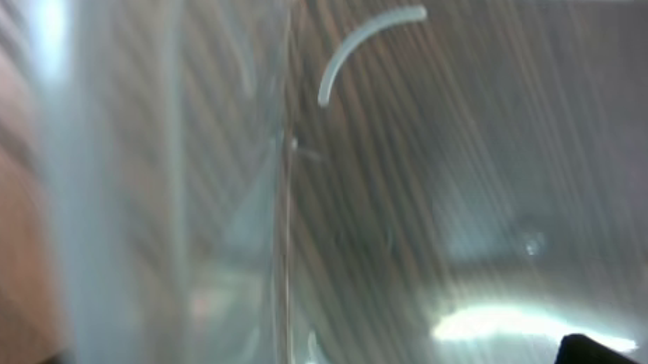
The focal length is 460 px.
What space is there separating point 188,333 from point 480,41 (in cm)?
14.6

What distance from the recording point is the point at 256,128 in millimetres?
142

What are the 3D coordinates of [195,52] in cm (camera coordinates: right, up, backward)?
(-3.7, 3.7, -13.3)

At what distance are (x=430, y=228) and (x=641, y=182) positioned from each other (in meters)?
0.073

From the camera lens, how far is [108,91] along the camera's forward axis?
0.453 ft

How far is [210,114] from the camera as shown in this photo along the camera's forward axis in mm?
140

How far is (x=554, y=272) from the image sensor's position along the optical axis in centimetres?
16.2

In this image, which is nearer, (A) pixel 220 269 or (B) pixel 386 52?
(B) pixel 386 52

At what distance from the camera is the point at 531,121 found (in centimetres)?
14.0

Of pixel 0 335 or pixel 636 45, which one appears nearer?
pixel 636 45

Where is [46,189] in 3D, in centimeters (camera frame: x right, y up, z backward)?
(-9.0, -0.3, -15.1)

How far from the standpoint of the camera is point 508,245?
0.158 metres

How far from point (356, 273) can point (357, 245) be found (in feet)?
0.039

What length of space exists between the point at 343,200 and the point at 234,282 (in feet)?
0.167

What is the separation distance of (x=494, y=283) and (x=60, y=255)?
0.156m

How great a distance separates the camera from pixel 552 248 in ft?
0.519

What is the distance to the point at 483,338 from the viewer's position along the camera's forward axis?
0.175m

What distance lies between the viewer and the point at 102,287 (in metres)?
0.167

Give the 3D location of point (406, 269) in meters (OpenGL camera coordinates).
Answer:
(0.030, -0.032, -0.162)

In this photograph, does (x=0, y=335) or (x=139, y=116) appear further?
(x=0, y=335)

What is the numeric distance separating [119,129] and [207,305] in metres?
0.070
